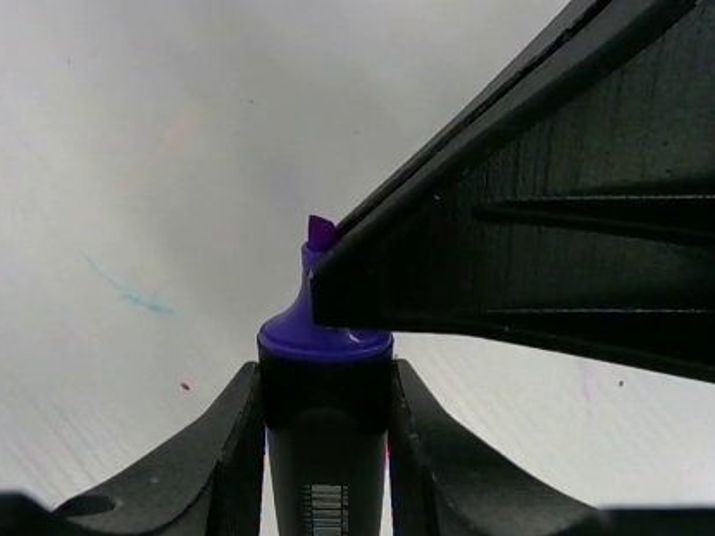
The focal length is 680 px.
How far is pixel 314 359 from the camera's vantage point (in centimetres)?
12.9

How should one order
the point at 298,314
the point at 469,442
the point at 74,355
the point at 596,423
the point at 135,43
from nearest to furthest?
the point at 469,442 → the point at 298,314 → the point at 74,355 → the point at 135,43 → the point at 596,423

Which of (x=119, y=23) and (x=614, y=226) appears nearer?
(x=614, y=226)

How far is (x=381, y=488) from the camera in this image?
0.15 m

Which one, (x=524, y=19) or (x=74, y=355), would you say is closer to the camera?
(x=74, y=355)

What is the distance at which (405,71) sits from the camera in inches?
11.14

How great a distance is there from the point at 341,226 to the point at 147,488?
2.59 inches

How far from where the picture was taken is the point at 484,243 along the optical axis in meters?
0.12

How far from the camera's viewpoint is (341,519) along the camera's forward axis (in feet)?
0.49

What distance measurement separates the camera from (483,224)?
0.372ft

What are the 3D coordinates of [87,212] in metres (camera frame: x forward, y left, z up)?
(0.247, 0.100, 0.020)

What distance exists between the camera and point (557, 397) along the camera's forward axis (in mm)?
279

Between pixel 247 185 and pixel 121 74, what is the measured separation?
6.3 centimetres

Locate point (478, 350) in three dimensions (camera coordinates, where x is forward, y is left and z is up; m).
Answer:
(0.274, -0.049, -0.034)

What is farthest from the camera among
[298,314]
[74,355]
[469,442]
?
[74,355]

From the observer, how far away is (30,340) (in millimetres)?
236

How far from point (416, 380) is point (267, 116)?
16.4 cm

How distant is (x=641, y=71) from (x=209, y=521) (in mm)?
84

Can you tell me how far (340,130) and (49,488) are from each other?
0.17 meters

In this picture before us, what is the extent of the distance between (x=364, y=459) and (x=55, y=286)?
152mm

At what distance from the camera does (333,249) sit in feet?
0.41

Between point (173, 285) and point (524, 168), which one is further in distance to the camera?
point (173, 285)

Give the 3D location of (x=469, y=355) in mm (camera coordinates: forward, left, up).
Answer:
(273, -45, -35)
